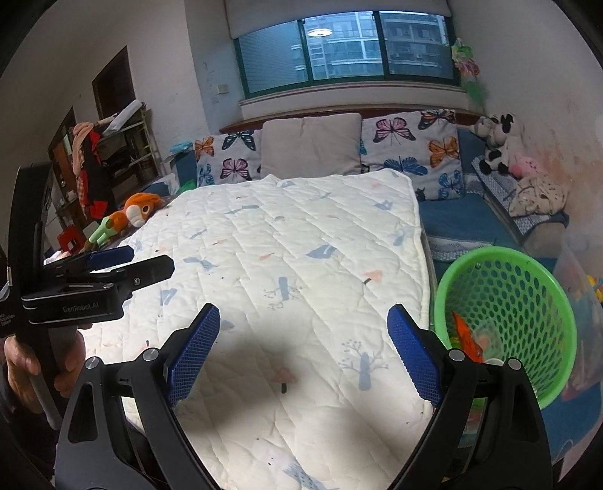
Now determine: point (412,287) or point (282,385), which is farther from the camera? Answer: Point (412,287).
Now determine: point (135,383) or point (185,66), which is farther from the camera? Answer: Point (185,66).
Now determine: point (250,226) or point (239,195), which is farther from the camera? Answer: Point (239,195).
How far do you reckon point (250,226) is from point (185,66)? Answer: About 168.3 centimetres.
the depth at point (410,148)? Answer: About 100.2 centimetres.
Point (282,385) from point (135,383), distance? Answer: About 18.7 centimetres.
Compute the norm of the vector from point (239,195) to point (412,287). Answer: About 52.0 centimetres.
